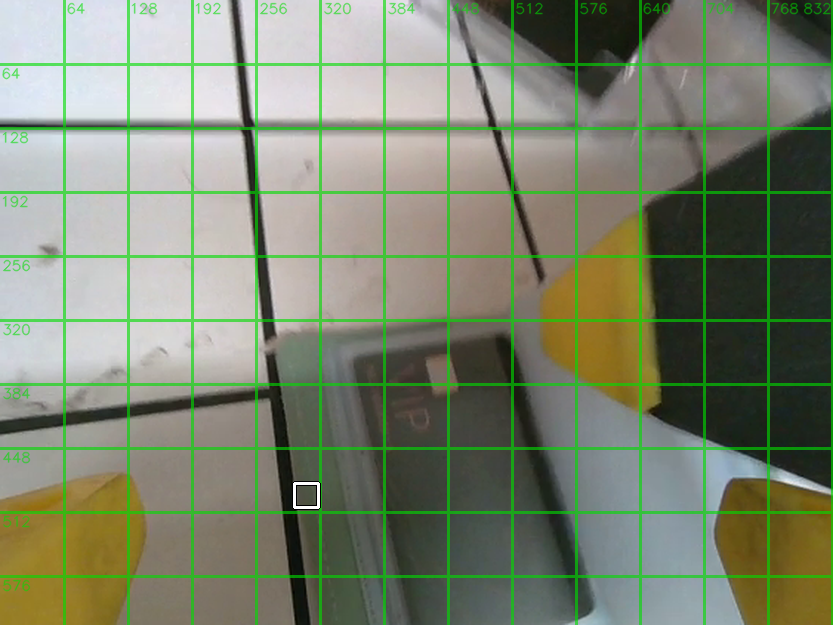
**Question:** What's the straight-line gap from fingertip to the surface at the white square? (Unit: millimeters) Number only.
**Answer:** 82

